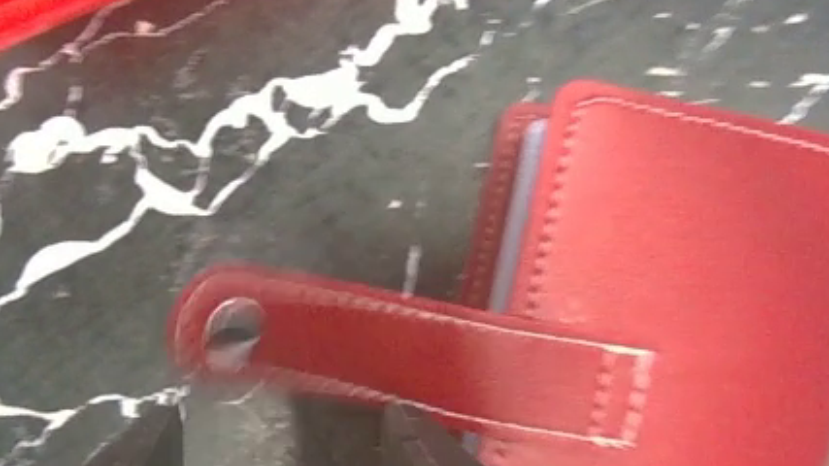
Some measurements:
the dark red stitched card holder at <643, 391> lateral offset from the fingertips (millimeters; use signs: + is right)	+63
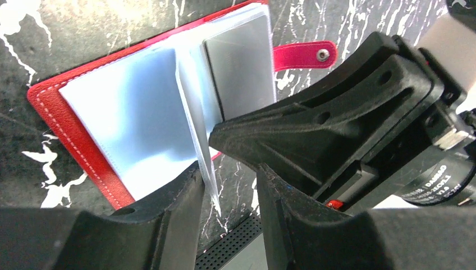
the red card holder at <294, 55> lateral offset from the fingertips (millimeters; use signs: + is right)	+53
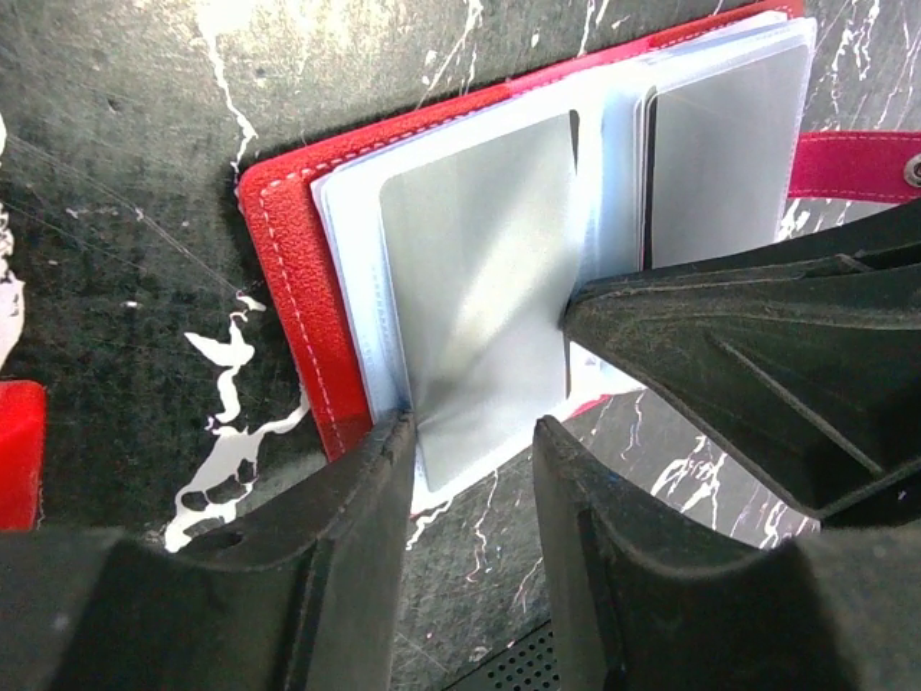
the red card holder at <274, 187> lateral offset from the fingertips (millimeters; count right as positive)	-33
